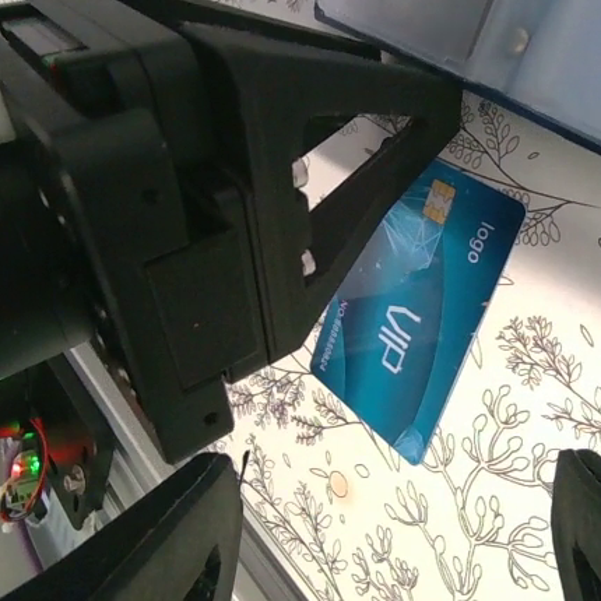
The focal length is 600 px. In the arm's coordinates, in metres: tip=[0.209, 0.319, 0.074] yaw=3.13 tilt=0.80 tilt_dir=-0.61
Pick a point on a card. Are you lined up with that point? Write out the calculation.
Card: pixel (407, 308)
Where the gripper would land if lowered vertically: (585, 405)
Offset right in the picture ≈ -0.054 m
Offset up in the picture ≈ 0.020 m
Picture right, in the arm's axes = (cos(yaw), sin(yaw)) = (cos(3.13), sin(3.13)) = (-1.000, 0.012)
Picture up, in the arm's axes = (-sin(yaw), cos(yaw)) = (-0.012, -1.000)
Move = offset right × picture right + offset up × picture up = -0.054 × (-1.000, 0.012) + 0.020 × (-0.012, -1.000) = (0.054, -0.021) m
Target = tip + move = (0.209, 0.319) + (0.054, -0.021) = (0.263, 0.298) m
Distance to move = √(0.054² + (-0.021)²) = 0.058 m
Lined up (within 0.02 m)? 0.058 ≥ 0.02, so no
